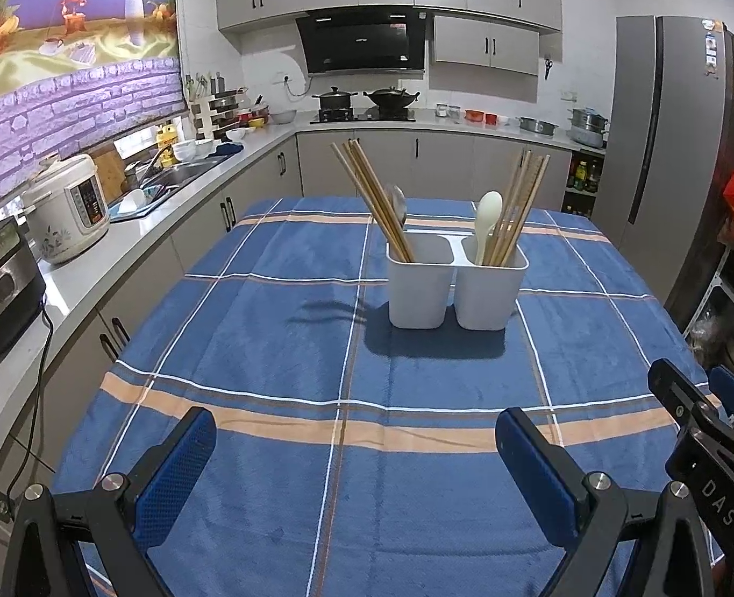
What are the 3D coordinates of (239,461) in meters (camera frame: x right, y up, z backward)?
(-0.112, -0.143, -0.250)

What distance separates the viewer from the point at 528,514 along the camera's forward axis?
0.20 m

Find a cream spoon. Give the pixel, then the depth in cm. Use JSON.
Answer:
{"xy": [486, 217], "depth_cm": 36.0}

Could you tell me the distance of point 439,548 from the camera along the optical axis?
0.19 metres

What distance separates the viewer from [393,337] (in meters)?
0.37

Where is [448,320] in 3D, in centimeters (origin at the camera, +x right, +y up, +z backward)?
(10.0, -2.6, -39.4)

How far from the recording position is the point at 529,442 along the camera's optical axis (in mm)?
84

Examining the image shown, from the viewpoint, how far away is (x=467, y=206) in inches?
26.70

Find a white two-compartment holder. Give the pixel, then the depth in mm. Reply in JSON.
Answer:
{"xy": [487, 297], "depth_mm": 343}

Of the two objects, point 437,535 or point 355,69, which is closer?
point 437,535

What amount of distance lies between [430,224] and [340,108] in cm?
195.5

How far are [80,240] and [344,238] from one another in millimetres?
756

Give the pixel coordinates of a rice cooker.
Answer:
(69, 206)

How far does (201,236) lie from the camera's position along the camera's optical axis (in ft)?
3.34

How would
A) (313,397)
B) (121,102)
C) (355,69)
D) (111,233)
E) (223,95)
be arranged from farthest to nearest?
(355,69), (223,95), (121,102), (111,233), (313,397)

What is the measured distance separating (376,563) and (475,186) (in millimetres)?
2326

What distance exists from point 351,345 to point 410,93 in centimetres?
252.9

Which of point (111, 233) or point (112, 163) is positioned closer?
point (111, 233)

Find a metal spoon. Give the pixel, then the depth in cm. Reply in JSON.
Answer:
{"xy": [397, 204], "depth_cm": 36.9}

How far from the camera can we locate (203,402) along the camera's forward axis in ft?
0.98

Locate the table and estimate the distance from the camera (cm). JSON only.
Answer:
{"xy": [263, 332], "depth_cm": 38.1}

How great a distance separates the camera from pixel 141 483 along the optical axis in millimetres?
60
